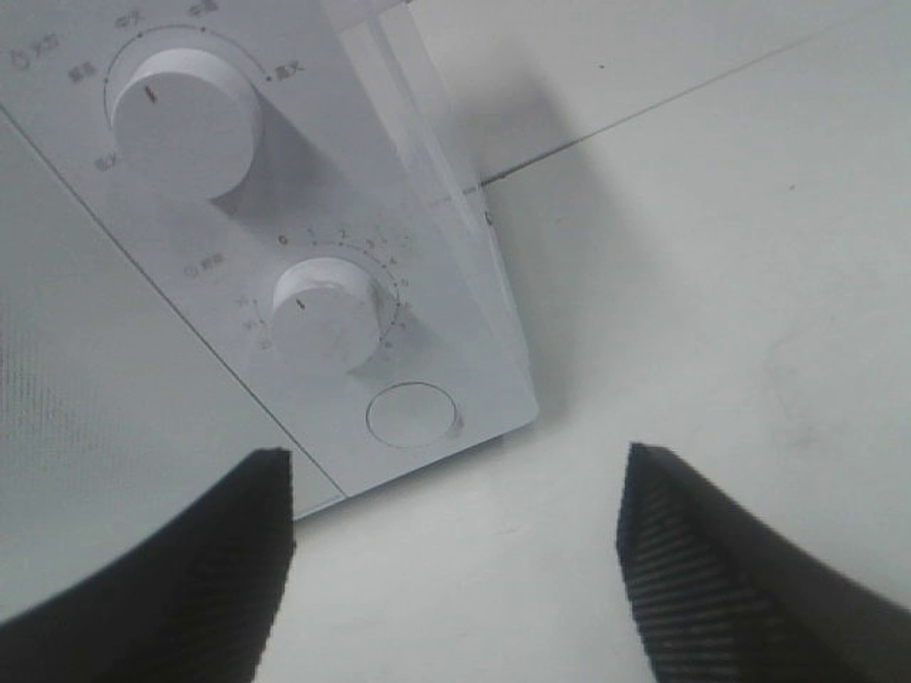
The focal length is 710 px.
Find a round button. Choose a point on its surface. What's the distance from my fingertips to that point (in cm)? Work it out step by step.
Where the fingertips would meet: at (457, 498), depth ≈ 12.0 cm
Round button: at (416, 416), depth ≈ 28.3 cm
Forward = object depth − fingertip depth = 28.3 − 12.0 = 16.3 cm
Right of the fingertips ≈ -1.6 cm
Down from the fingertips ≈ 1.0 cm
Distance = √(forward² + right² + down²) = √(16.3² + (-1.6)² + 1.0²) = 16.4 cm
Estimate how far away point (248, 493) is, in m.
0.10
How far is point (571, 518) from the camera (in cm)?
27.1
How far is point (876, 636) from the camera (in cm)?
6.6
